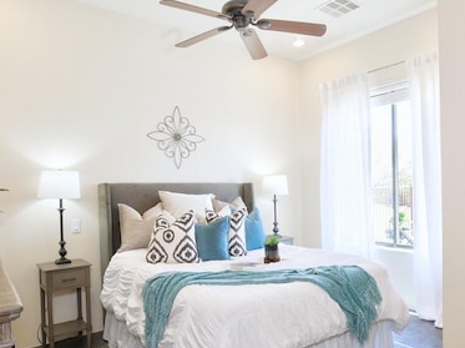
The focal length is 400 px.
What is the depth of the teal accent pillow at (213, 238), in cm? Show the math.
Opposite edges: (216, 218), (216, 260)
Physical span: about 35.3 cm
Apparent span = 260 - 218 = 42 px
Distance from the camera = focal length * physical span / apparent span = 400 * 35.3 / 42 = 336.2 cm
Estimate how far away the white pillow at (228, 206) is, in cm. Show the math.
Opposite edges: (213, 207), (246, 205)
Physical span: about 34.5 cm
Apparent span = sqrt((246 - 213)^2 + (207 - 205)^2) = 33 px
Distance from the camera = focal length * physical span / apparent span = 400 * 34.5 / 33 = 418.2 cm
